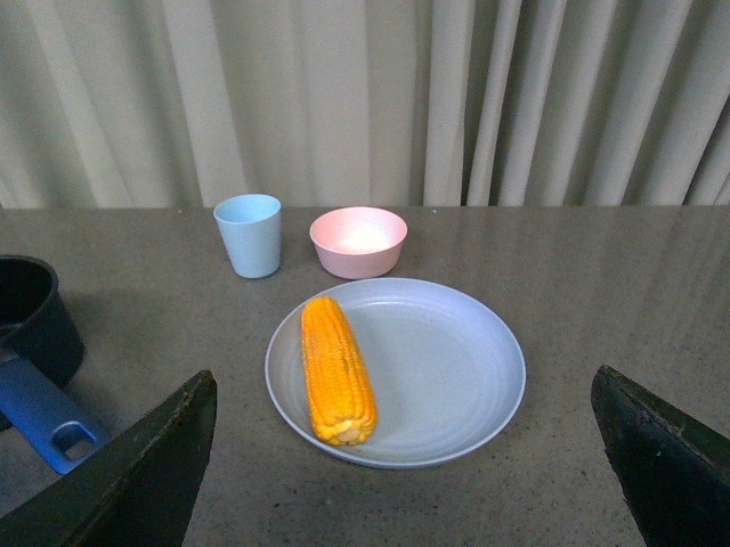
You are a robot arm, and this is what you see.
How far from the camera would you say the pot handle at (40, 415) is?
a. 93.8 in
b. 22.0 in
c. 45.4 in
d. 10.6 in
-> d. 10.6 in
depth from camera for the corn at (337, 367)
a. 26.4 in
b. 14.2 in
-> b. 14.2 in
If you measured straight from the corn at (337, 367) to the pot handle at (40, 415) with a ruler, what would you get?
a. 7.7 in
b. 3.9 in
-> a. 7.7 in
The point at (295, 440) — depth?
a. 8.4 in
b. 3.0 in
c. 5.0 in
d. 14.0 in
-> d. 14.0 in
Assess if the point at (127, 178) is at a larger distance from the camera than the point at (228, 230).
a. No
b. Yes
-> b. Yes
